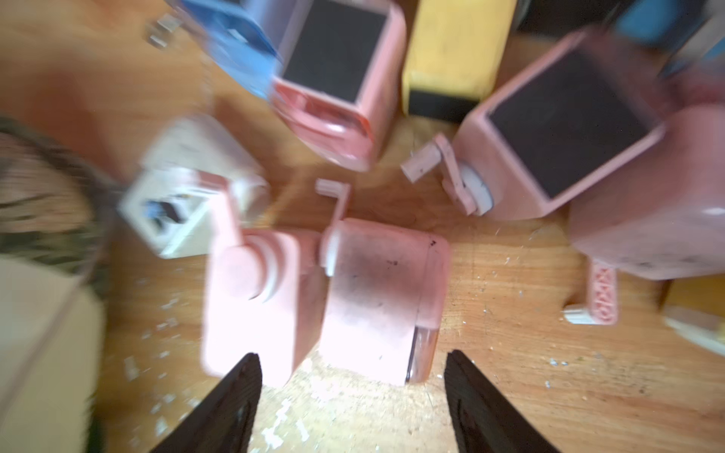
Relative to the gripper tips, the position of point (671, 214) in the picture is higher.
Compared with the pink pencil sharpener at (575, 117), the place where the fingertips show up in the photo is lower.
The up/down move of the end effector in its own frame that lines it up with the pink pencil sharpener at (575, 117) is 3.0 inches up.
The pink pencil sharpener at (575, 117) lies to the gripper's right.
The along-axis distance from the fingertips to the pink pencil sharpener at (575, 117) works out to 2.0 inches.
